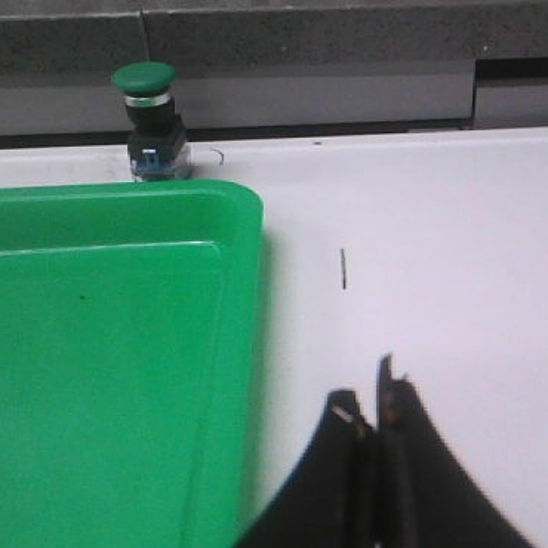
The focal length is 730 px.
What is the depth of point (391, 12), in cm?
48.6
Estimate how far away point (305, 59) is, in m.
0.502
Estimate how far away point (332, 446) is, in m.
0.092
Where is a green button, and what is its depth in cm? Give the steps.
Pixel: (142, 79)
Opposite edges: (113, 82), (175, 75)
Apparent span = √((175 - 113)² + (82 - 75)²) = 62 px
Physical span ≈ 3.6 cm
Depth = focal length · physical span / apparent span = 730 · 3.6 / 62 = 42.4 cm
